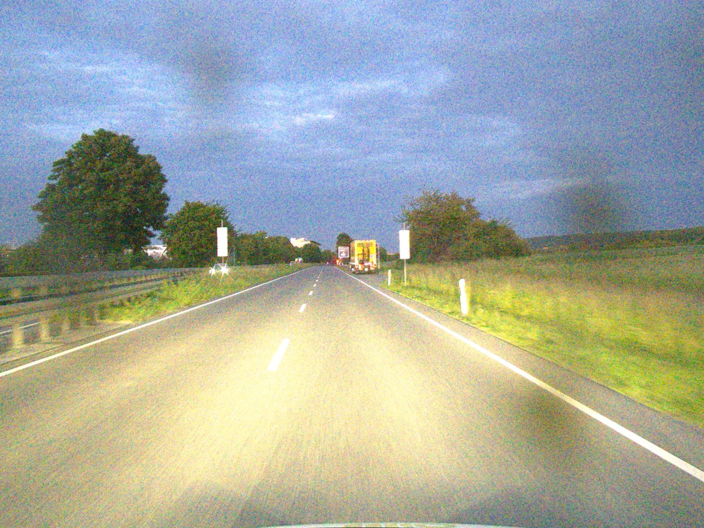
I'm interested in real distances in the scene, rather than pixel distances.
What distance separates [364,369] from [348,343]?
344 cm

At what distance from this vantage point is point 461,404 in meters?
7.82

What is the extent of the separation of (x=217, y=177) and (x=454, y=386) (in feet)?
120

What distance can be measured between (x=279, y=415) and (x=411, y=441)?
1617 millimetres

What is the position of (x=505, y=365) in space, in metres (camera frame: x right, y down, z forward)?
(2.32, 1.46, 10.70)

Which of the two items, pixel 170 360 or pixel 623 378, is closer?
pixel 623 378

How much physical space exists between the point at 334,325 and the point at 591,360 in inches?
301

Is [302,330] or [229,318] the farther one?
[229,318]

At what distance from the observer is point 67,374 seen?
32.6ft

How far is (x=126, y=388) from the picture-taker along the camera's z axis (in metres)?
8.81

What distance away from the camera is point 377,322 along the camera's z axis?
18.2 m

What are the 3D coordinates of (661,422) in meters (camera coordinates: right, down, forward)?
(3.04, 1.48, 6.93)

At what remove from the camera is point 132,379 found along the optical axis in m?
9.44

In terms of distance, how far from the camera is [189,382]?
926cm

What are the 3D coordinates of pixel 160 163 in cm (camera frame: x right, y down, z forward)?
(-1818, -909, 6756)

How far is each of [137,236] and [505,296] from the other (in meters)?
52.1

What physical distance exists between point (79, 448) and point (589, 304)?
12.7 m

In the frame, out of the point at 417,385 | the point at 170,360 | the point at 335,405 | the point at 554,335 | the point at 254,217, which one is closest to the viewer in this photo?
the point at 335,405

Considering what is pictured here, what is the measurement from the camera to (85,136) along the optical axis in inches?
2626

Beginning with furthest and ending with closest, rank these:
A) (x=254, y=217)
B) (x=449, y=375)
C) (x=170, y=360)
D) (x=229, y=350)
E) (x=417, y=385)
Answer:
(x=254, y=217), (x=229, y=350), (x=170, y=360), (x=449, y=375), (x=417, y=385)

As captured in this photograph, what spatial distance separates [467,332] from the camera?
1557cm

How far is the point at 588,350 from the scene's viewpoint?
1181 centimetres

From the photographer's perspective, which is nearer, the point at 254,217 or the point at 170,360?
the point at 170,360
